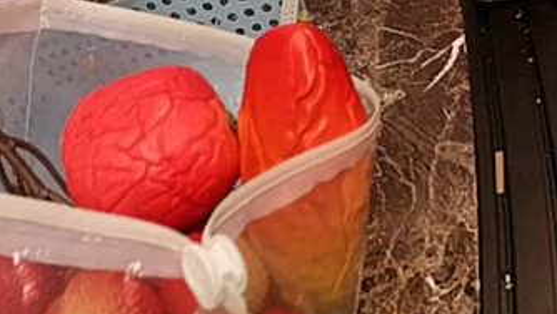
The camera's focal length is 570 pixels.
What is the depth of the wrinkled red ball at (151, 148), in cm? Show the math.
Physical size ≈ 6.2 cm
Edge pixels: (64, 148), (237, 148)
Apparent size = 237 - 64 = 173 px
Distance from the camera = focal length * physical size / apparent size = 570 * 6.2 / 173 = 20.4 cm
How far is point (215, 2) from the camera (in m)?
0.439
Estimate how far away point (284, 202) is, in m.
0.162
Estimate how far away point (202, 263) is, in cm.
12.7
